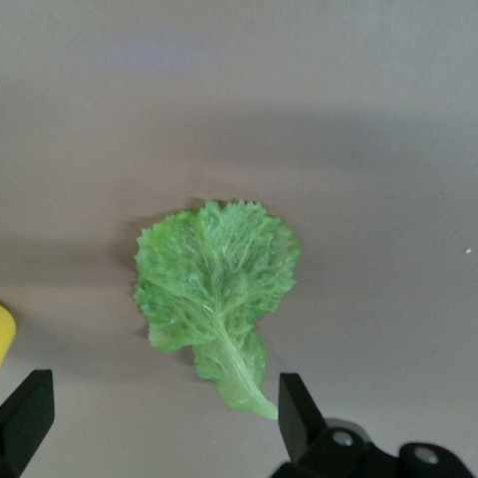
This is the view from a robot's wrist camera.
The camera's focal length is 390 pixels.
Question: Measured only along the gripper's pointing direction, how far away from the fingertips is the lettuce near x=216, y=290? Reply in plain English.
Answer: Moving straight along its axis, the tool tip reaches the level of the lettuce near x=216, y=290 after 9.6 cm.

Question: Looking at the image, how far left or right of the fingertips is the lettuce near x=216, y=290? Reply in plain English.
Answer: The lateral move that lines the hand up with the lettuce near x=216, y=290 is 2.6 cm right.

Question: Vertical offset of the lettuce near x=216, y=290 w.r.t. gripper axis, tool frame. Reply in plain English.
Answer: Aligning the fingers with the lettuce near x=216, y=290, as seen in the wrist camera, takes a vertical move of 1.6 cm up.

